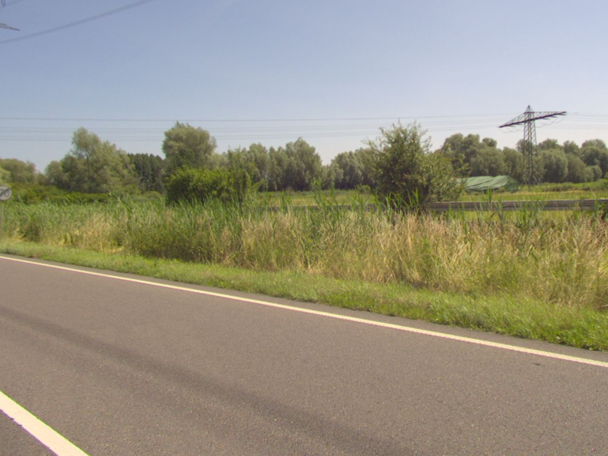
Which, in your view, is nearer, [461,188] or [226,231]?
[226,231]

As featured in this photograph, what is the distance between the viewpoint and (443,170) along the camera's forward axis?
19661 millimetres

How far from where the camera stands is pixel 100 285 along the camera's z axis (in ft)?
33.2

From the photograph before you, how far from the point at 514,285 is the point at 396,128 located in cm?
1161

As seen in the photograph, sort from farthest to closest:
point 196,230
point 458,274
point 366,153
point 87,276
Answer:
point 366,153 > point 196,230 > point 87,276 > point 458,274

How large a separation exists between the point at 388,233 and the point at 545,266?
9.89 ft

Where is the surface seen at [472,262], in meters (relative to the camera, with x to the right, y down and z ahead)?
(2.88, 0.58, 8.65)

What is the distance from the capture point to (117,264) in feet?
41.3

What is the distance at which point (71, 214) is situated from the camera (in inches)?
900

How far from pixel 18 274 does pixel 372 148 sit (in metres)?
12.2

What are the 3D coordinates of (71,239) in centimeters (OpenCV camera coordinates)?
(-816, 38, 1872)

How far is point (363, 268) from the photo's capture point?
991 cm

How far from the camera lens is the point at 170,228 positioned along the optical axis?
1392 cm

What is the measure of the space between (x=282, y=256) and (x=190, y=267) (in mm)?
2041

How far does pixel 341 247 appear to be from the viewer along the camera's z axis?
11.6m

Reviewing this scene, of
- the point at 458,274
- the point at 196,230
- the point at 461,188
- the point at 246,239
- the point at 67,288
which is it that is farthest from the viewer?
the point at 461,188

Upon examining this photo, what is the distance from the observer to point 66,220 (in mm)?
21368

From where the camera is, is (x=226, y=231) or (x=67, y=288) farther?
(x=226, y=231)

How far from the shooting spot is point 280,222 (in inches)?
459

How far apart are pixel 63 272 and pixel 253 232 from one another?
4.45 meters

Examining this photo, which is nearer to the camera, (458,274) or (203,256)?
(458,274)

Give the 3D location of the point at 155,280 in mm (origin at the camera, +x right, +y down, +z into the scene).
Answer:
(-2999, 1021, 10745)

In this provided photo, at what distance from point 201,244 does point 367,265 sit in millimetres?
5207
